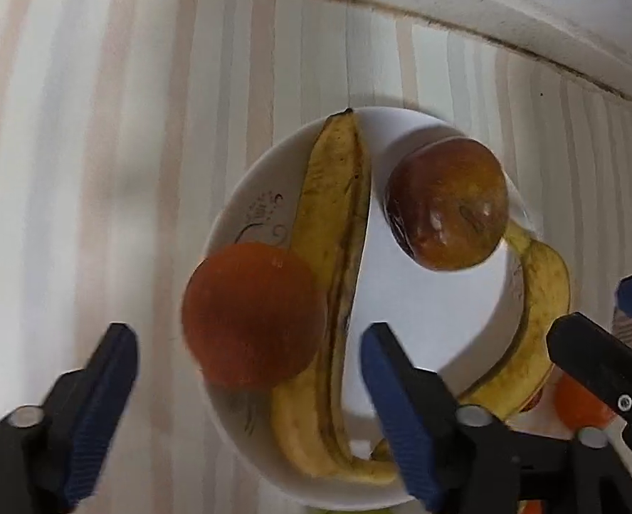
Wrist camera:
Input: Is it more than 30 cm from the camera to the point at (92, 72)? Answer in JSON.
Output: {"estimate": false}
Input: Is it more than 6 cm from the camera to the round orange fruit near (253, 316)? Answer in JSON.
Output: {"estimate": true}
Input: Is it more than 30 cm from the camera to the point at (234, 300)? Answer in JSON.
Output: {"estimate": false}
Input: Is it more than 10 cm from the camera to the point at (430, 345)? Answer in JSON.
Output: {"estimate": true}
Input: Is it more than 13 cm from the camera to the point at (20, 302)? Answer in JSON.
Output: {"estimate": true}
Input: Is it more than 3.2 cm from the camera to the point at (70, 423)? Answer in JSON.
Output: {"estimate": true}
